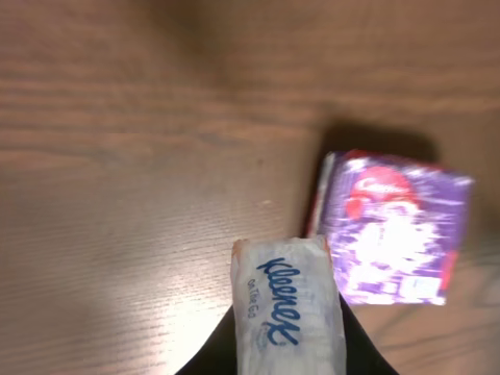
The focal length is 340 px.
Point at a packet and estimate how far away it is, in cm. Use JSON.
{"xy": [291, 340], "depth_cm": 7.1}
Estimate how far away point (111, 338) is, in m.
0.273
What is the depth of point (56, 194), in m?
0.245
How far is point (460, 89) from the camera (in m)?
0.330
